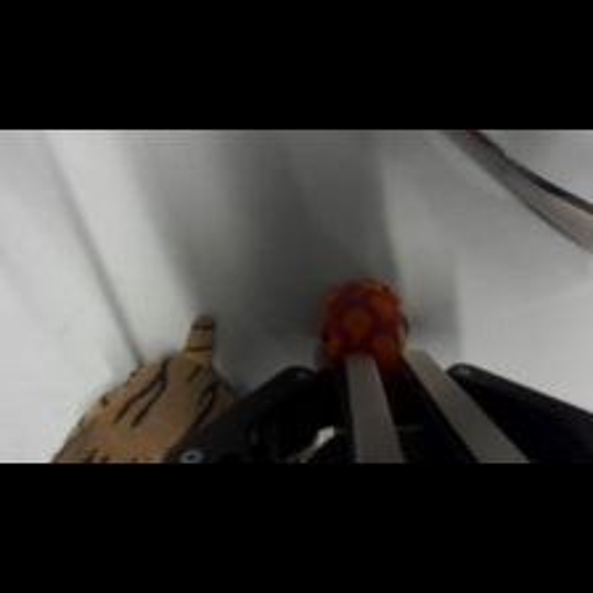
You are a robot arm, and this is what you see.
> Quick one: depth of the surface at x=414, y=311?
165 millimeters.
> Determine whether the surface at x=239, y=348 or the red ball near x=361, y=319 is closer to the camera.
The red ball near x=361, y=319.
> distance from camera to the surface at x=205, y=252?
154 millimeters.
> Order the surface at x=295, y=361 and the surface at x=316, y=170 by distance to the camera: which is closest?
The surface at x=316, y=170.
> depth from camera for the surface at x=123, y=218
149 millimeters.
> If you measured straight from the surface at x=205, y=252 to the red ball near x=361, y=319 with a ruler, what would you get?
81 millimeters.
> Distance, the surface at x=239, y=348 to the surface at x=414, y=311?
93 millimeters.
> Tell me how far it is between the surface at x=123, y=218 and the surface at x=93, y=266.
28 millimeters.
